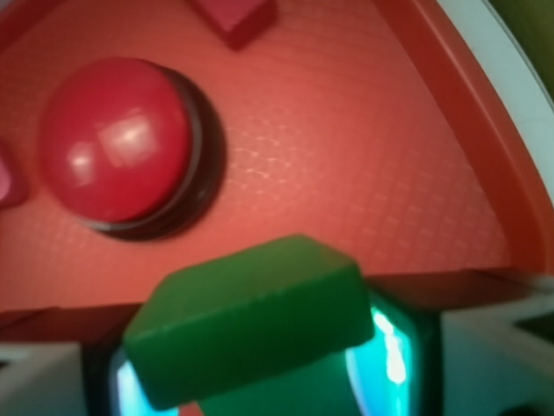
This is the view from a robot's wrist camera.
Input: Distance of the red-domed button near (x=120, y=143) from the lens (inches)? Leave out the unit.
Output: 4.4
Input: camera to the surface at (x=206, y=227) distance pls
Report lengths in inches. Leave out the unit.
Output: 5.8
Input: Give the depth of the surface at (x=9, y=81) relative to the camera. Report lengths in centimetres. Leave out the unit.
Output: 16.6
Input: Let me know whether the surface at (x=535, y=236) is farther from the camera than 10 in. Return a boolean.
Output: False
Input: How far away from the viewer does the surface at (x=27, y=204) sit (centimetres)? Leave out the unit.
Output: 15.8
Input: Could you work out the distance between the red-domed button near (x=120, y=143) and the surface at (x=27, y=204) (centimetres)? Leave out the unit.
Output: 9.9
